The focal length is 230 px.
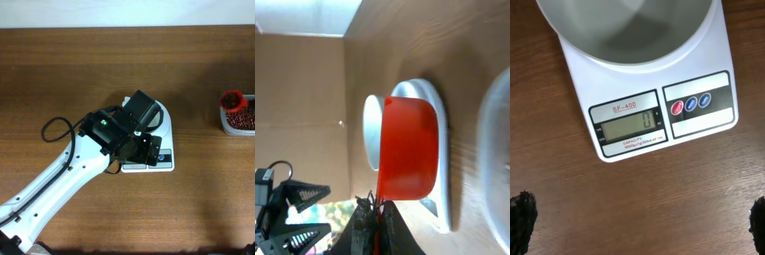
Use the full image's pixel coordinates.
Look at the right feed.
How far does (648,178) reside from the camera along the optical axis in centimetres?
26.0

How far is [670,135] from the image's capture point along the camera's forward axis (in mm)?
236

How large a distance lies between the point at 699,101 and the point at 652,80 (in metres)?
0.053

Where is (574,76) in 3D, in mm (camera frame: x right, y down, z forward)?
(-58, -47, 213)

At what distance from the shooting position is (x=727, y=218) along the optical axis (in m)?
0.275

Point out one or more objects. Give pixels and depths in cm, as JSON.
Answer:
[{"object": "scale", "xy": [700, 126], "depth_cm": 23.6}, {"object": "bowl", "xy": [627, 29], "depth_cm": 19.0}]

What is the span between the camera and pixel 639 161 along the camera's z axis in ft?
0.840

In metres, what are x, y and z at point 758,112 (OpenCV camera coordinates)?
(0.137, -0.016, 0.254)

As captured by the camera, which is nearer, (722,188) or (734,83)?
(734,83)

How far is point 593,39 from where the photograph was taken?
0.185 m

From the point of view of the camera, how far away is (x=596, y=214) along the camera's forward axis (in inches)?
10.39

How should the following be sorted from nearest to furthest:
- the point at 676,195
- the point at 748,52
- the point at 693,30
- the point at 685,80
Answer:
the point at 693,30 < the point at 685,80 < the point at 748,52 < the point at 676,195

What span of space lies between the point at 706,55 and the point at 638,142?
108 millimetres

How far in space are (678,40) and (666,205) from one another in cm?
18.4

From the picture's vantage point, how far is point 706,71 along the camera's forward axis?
220 millimetres

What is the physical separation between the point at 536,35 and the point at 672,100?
14.7cm

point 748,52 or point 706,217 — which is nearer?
point 748,52

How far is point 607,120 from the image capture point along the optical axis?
22.5 cm
